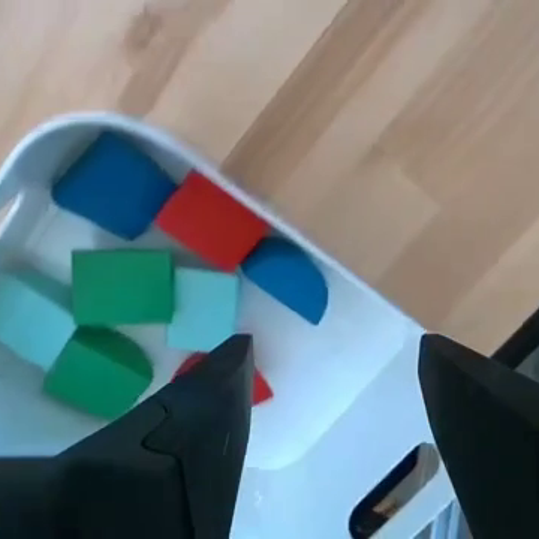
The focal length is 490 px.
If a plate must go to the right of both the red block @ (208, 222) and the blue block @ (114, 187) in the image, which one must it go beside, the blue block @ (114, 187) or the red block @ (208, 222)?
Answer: the red block
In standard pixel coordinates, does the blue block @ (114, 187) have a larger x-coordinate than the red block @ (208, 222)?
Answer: no
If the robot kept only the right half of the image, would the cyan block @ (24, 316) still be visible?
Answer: no
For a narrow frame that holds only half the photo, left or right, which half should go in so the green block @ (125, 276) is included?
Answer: left
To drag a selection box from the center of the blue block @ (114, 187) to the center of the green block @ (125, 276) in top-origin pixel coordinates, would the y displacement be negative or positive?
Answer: positive
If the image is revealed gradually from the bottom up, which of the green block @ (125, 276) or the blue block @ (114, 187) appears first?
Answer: the green block
